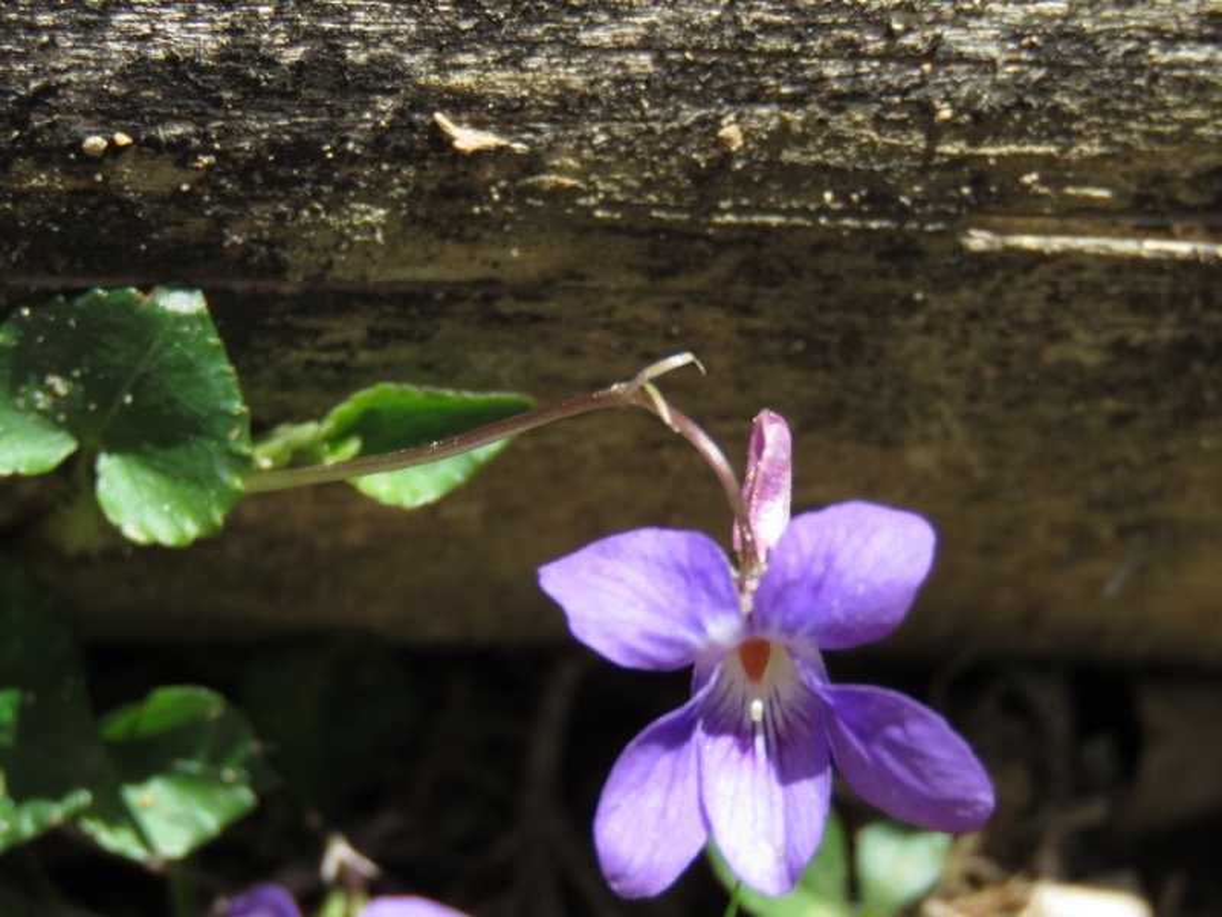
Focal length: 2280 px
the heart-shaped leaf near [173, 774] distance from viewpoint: 11.6 centimeters
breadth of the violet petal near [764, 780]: 0.6 centimeters
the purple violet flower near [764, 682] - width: 2.0 centimeters
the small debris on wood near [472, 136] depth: 10.0 centimeters
